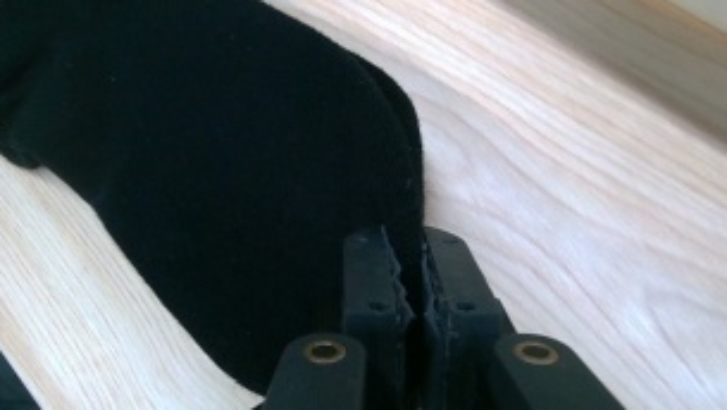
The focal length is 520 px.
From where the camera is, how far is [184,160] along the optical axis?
0.448 ft

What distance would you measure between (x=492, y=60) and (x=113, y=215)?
0.113m

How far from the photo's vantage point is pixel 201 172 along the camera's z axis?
13.4 cm

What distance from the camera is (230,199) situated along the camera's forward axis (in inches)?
5.05

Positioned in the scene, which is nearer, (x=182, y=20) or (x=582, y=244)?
(x=582, y=244)

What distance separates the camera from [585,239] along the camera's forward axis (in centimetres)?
12.7

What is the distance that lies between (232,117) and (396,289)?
0.074 m

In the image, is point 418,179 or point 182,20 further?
point 182,20

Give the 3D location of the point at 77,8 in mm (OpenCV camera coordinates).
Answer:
(-89, -61, 163)

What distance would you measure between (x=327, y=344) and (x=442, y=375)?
18 millimetres

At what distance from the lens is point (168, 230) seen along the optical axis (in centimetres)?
13.3

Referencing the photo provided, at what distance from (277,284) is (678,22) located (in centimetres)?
12.2

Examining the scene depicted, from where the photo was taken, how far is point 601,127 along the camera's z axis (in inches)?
5.28

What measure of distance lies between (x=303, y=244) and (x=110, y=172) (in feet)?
0.217

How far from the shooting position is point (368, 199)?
4.45 inches

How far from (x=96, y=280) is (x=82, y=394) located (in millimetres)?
33

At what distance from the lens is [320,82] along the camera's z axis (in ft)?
0.416

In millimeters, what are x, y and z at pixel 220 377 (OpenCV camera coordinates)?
(-37, 45, 132)

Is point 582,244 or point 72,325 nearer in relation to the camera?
point 582,244

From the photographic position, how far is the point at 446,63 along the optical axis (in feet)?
0.488

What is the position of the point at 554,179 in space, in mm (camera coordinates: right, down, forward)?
(49, -6, 133)
